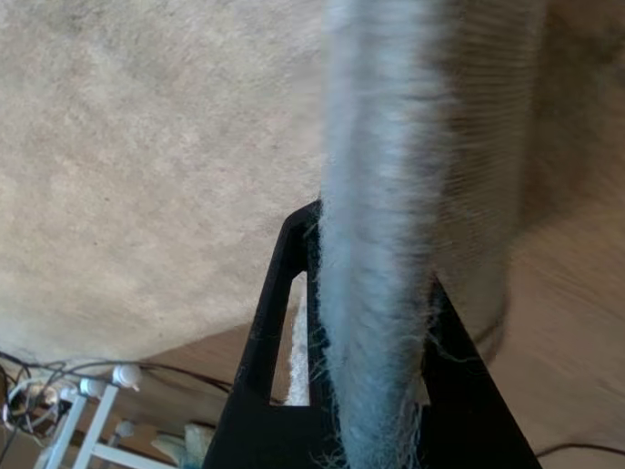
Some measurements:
1. What distance separates the spot at (153, 5) from the camera? No need to be exact.
Around 33 centimeters
2. Work out how far the spot at (301, 58) is from the spot at (600, 89). No need to be exact.
Around 16 centimeters
3. How far is the spot at (301, 58) from where the picture was taken? No need to be exact.
Around 34 centimeters
4. What depth would a depth sensor at the camera report for the spot at (619, 87)? No need to be exact.
Around 31 centimeters
5. Tell me the distance between the camera and the spot at (592, 11). No need to be exact.
Around 28 centimeters
6. Depth reading at the spot at (600, 89)? No need to be exact.
Around 32 centimeters
7. How far from the spot at (153, 5) is the spot at (619, 87)? No need to be exact.
Around 25 centimeters
